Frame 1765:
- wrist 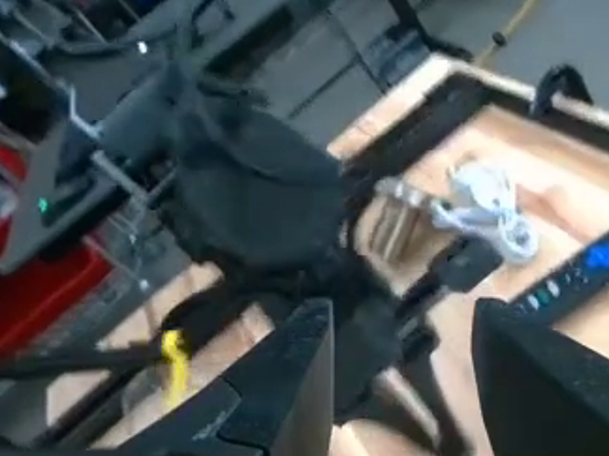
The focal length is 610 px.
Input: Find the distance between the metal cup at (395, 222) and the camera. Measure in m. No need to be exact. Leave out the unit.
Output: 0.64
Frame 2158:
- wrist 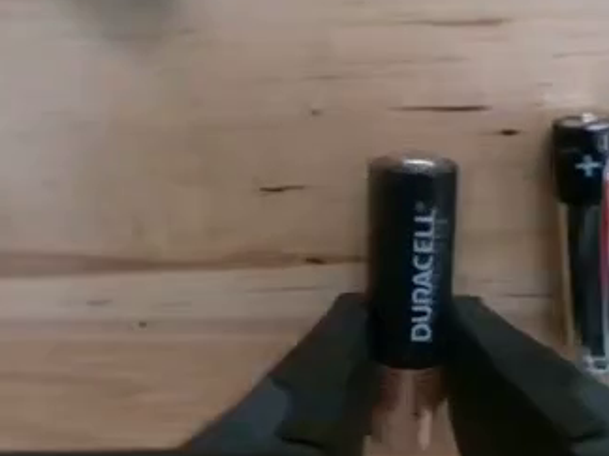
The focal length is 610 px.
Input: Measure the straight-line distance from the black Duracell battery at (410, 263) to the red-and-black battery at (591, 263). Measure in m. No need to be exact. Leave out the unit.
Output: 0.03
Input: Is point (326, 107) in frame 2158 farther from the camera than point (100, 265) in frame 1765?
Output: No.
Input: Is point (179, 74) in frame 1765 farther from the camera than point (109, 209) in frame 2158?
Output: Yes.
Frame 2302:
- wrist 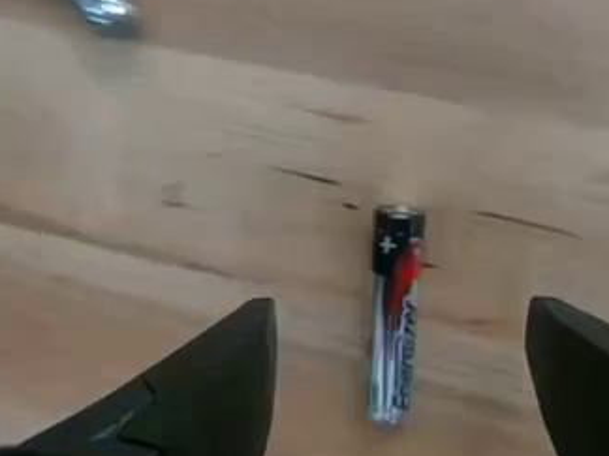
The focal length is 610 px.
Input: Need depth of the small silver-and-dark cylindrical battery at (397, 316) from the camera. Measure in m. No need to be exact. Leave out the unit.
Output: 0.13
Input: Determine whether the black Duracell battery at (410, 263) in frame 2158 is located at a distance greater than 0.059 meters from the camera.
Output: Yes.
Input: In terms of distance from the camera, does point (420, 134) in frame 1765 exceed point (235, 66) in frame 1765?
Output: No.
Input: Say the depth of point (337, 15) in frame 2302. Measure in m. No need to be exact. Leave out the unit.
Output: 0.13
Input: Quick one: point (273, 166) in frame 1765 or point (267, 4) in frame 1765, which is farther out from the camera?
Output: point (267, 4) in frame 1765
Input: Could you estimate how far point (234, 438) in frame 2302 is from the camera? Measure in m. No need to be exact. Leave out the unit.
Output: 0.08
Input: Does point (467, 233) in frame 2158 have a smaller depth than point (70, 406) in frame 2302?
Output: Yes.
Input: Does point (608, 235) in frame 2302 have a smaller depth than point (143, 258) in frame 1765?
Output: Yes.
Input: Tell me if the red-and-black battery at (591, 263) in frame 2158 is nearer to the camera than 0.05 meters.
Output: No.
